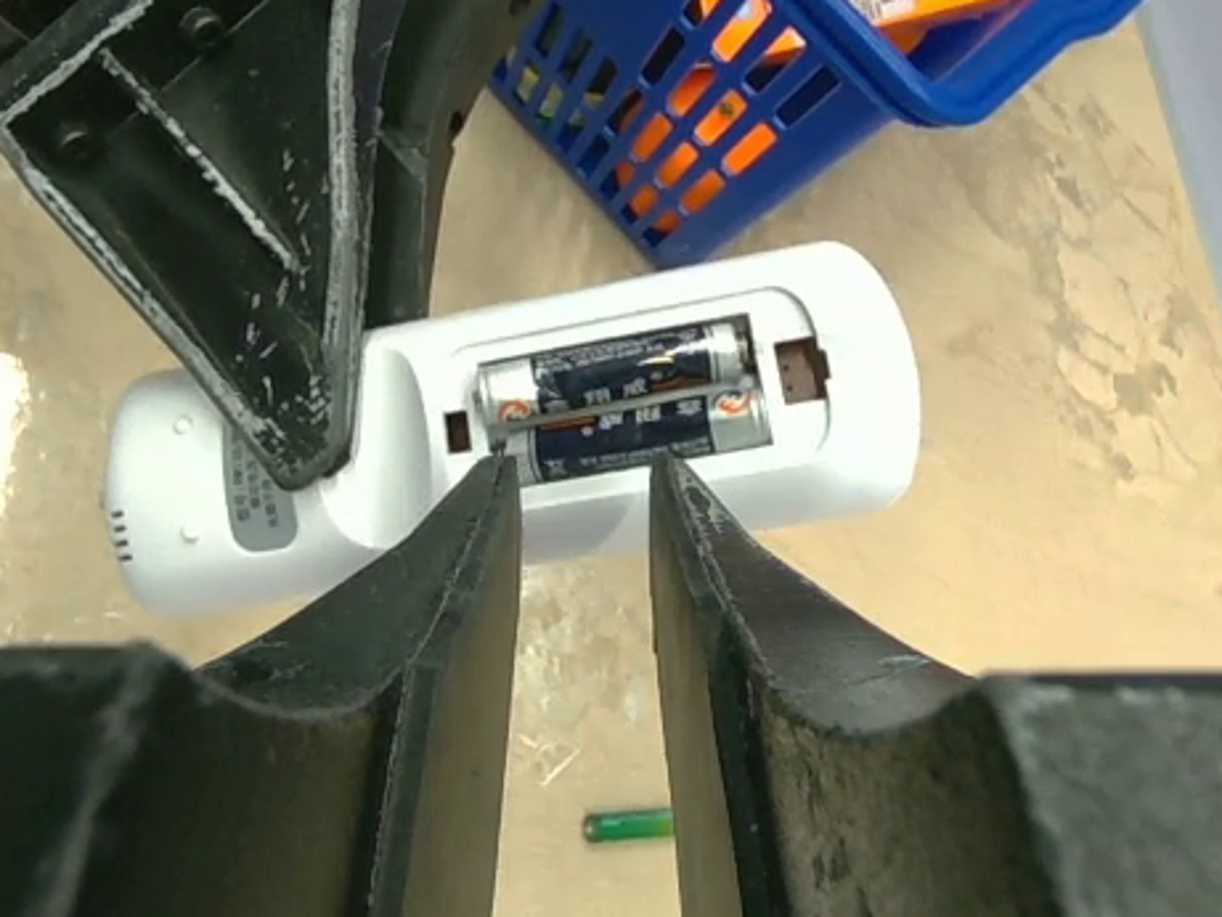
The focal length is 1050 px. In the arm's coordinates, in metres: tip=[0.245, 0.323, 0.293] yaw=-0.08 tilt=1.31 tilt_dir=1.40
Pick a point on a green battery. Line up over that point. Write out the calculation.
Green battery: at (611, 825)
Going straight down, the gripper lands at: (549, 507)
Offset right in the image ≈ 0.102 m
Offset up in the image ≈ -0.049 m
Image right, in the arm's axes = (cos(yaw), sin(yaw)) = (cos(-0.08), sin(-0.08)) = (0.997, -0.080)
Image up, in the arm's axes = (-sin(yaw), cos(yaw)) = (0.080, 0.997)
Move = offset right × image right + offset up × image up = 0.102 × (0.997, -0.080) + (-0.049) × (0.080, 0.997) = (0.098, -0.057) m
Goal = tip + move = (0.245, 0.323) + (0.098, -0.057) = (0.343, 0.266) m
Length of the move = √(0.098² + (-0.057)²) = 0.113 m
Lined up already (within 0.02 m)? 0.113 ≥ 0.02, so no
